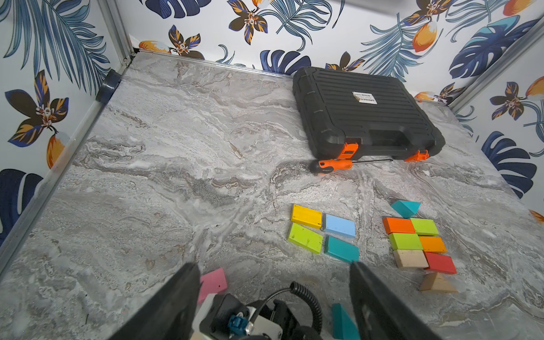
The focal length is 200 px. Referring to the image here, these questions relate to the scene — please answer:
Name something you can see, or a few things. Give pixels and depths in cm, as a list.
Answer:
- loose teal triangle (343, 324): 31.2 cm
- pink block (213, 281): 31.5 cm

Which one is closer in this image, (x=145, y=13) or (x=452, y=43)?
(x=145, y=13)

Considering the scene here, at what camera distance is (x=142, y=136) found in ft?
1.418

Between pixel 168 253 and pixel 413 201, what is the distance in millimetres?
504

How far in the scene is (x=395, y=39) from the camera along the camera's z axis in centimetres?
62.4

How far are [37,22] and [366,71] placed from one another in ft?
2.697

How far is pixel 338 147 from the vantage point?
45.0 centimetres

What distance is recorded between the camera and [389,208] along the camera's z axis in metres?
0.466

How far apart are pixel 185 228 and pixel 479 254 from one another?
2.013ft

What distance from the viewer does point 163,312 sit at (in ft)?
0.233

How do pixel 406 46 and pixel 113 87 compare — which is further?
pixel 406 46

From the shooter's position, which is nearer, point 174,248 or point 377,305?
point 377,305

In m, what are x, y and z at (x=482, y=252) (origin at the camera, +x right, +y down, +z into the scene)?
(0.467, 0.170, 0.454)

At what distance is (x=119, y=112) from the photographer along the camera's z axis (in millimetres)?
451

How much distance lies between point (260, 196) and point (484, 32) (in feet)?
2.828

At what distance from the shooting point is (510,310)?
0.397 metres

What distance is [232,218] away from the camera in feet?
1.258

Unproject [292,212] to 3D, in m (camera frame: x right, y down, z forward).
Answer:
(0.041, 0.077, 0.403)
